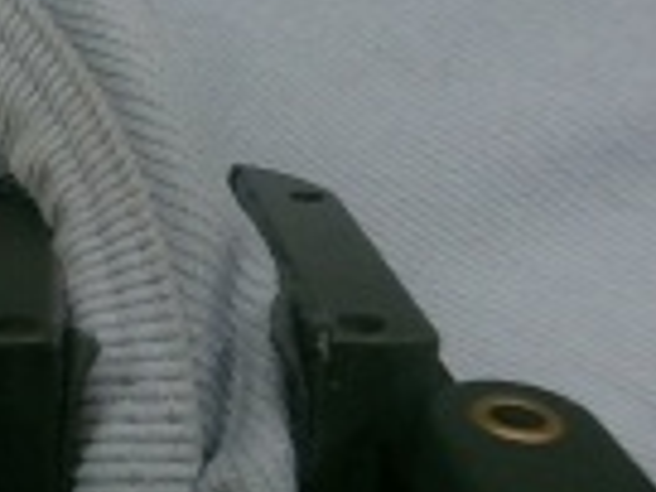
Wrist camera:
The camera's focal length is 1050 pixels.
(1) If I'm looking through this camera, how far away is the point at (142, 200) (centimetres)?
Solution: 9.5
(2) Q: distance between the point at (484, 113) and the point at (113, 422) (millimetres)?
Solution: 93
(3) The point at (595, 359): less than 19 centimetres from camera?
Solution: Yes
